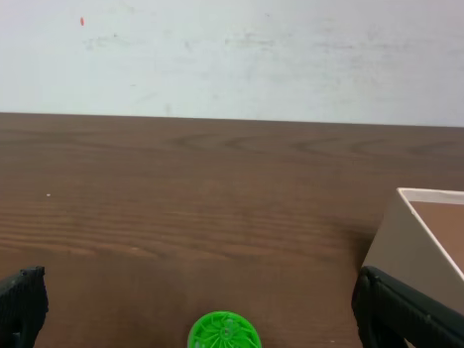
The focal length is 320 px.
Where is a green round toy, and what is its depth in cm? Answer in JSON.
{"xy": [223, 329], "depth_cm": 23.0}
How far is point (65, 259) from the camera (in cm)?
31.5
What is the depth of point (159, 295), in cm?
28.4
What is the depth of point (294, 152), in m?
0.51
